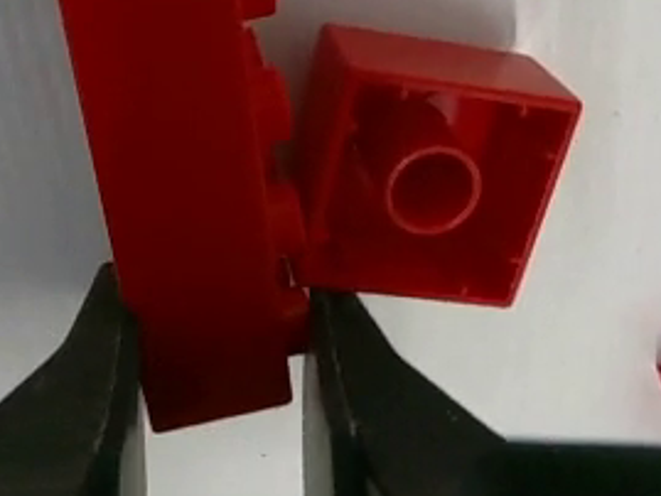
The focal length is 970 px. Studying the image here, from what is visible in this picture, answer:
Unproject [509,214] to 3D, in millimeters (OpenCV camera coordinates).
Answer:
(24, -5, 135)

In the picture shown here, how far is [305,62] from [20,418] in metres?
0.07

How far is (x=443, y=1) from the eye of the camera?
0.449ft

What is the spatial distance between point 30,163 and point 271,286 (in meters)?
0.04

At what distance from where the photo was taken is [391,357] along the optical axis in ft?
0.36

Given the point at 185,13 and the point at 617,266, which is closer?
the point at 185,13

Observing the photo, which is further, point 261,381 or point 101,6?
point 261,381

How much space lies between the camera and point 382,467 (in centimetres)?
7.9

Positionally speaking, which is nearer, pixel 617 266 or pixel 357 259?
pixel 357 259

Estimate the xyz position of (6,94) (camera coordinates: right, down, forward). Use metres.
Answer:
(-0.046, -0.022, 0.132)

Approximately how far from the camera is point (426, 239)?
13.7 centimetres

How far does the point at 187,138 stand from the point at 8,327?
0.193 ft

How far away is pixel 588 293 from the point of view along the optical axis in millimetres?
169

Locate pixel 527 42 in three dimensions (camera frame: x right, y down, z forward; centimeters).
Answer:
(2.9, -3.0, 14.3)

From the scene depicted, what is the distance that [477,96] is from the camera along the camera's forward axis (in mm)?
127

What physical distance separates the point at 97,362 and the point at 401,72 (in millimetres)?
52

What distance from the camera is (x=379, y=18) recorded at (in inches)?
5.37

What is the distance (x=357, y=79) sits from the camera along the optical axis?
0.398 feet

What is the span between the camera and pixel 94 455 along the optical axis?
8.1 cm

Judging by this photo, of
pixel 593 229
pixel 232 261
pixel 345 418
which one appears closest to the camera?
pixel 345 418

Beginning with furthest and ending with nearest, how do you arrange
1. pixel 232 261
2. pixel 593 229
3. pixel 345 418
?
pixel 593 229
pixel 232 261
pixel 345 418
